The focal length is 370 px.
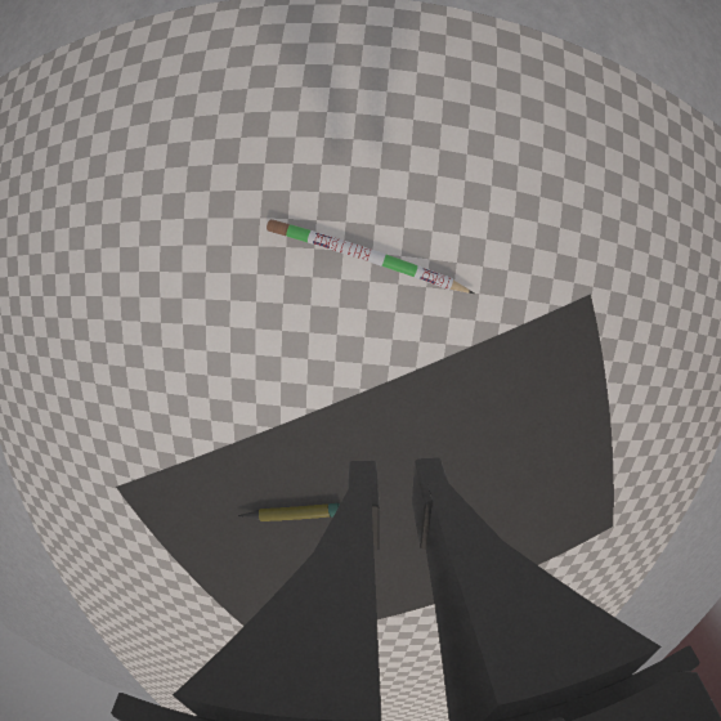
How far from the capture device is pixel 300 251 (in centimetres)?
21.6

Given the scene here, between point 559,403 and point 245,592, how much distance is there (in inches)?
13.62

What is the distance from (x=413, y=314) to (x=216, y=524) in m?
0.241

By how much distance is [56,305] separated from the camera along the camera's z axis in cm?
22.2

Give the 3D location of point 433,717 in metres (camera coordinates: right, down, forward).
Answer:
(0.141, 0.695, 0.462)

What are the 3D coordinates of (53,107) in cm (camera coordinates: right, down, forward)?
(-24.8, -20.4, 17.0)

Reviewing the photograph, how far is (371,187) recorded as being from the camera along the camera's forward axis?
20.4 cm

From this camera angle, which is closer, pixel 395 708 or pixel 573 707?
pixel 573 707

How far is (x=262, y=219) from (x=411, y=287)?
10.2 centimetres

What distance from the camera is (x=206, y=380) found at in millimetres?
241

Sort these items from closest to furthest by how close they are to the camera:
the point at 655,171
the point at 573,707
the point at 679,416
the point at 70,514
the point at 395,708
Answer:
the point at 573,707, the point at 655,171, the point at 679,416, the point at 70,514, the point at 395,708

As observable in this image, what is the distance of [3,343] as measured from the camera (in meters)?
0.230

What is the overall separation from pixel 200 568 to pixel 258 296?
278 millimetres

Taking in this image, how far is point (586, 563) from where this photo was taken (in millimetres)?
313

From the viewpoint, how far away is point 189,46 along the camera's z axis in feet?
0.550

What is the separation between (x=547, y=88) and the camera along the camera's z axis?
7.05 inches

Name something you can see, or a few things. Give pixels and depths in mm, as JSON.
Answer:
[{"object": "pen", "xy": [292, 513], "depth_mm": 265}]

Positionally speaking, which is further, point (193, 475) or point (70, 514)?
point (70, 514)
